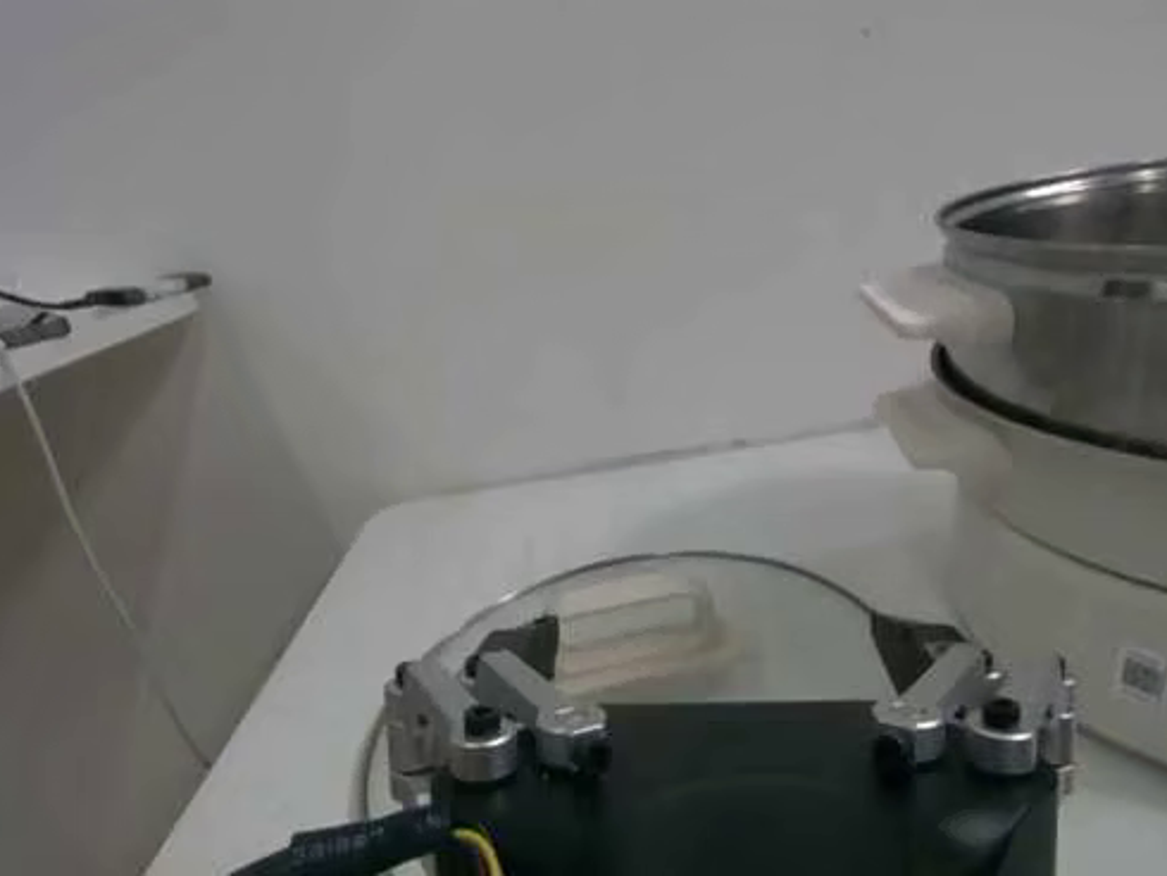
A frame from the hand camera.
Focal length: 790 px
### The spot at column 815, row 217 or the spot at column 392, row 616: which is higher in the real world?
The spot at column 815, row 217

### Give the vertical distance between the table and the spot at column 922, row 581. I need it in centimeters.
Roughly 0.0 cm

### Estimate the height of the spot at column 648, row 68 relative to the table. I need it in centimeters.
Roughly 32.0 cm

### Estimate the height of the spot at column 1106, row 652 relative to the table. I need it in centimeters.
Roughly 5.7 cm

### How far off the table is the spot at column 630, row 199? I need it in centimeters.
Roughly 22.6 cm

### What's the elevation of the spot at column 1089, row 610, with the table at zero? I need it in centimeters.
Roughly 7.2 cm

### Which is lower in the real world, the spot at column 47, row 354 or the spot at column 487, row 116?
The spot at column 47, row 354

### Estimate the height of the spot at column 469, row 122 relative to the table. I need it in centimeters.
Roughly 30.3 cm

